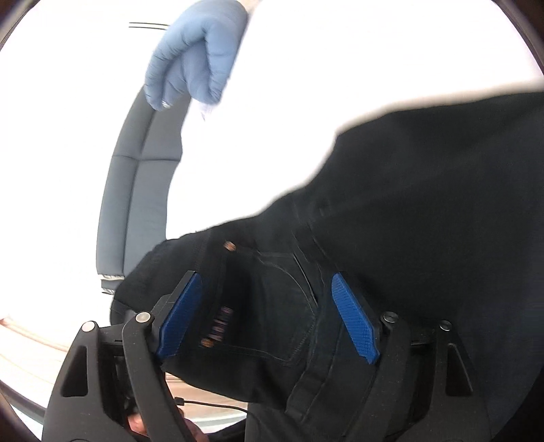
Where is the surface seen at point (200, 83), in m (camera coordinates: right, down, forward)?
(-0.276, -0.563, 0.664)

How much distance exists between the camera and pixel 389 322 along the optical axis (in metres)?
0.071

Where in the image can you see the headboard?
[135,190]

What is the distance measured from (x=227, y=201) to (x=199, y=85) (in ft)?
1.809

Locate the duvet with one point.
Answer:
(193, 57)

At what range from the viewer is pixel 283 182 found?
285mm

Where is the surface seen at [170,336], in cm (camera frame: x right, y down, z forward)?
(-4.0, 4.5, 7.0)

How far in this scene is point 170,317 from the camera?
74 mm

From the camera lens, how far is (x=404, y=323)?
68mm

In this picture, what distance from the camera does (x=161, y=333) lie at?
6.6 centimetres

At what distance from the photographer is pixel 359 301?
0.275 ft

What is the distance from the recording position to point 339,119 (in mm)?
190

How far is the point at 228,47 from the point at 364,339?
79.9 cm

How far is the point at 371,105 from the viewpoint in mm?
156

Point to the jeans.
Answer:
(424,203)

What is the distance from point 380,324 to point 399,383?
3.1 centimetres
